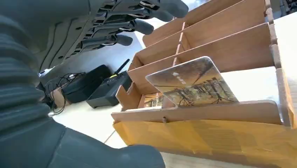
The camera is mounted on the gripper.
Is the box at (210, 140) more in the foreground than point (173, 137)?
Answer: Yes
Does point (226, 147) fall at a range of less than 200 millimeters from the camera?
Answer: Yes
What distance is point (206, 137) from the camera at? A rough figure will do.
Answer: 14 centimeters
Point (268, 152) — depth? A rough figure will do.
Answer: 12 centimeters
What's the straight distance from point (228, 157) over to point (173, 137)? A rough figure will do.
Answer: 6 centimeters
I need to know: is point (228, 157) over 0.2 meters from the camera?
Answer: No
